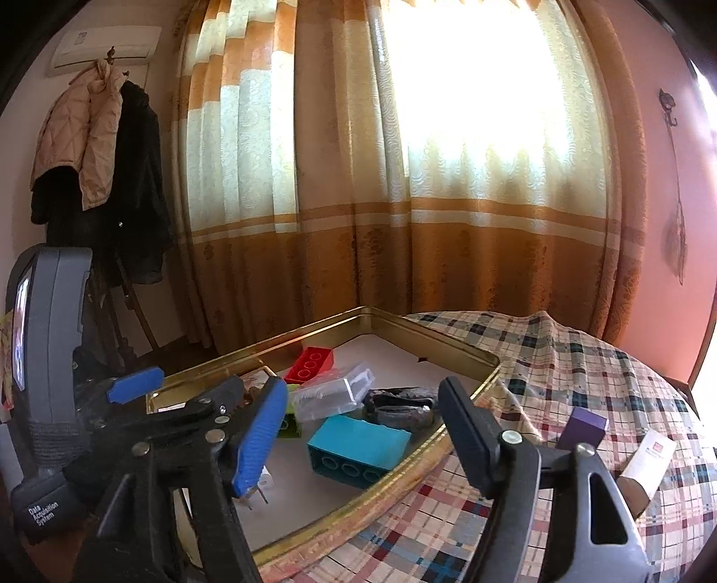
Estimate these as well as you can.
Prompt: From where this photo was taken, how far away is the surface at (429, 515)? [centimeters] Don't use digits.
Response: Fifteen centimetres

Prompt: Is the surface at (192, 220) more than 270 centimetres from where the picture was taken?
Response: No

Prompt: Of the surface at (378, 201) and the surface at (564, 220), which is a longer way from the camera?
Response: The surface at (378, 201)

